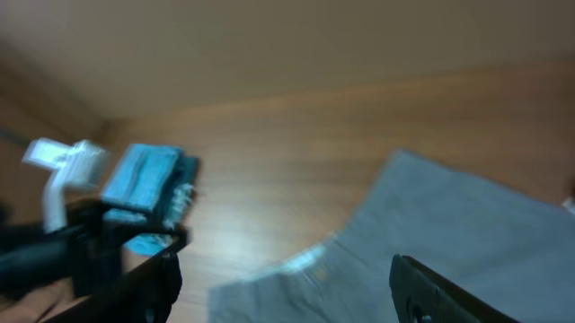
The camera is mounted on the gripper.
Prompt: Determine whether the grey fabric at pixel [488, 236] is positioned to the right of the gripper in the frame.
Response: yes

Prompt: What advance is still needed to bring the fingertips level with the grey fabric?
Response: In the gripper's forward direction, the gap from the tips to the grey fabric measures 23.5 cm.

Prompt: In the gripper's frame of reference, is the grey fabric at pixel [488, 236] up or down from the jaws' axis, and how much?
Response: In the end effector's frame, the vertical correction needed to align with the grey fabric at pixel [488, 236] is 17.8 cm down.

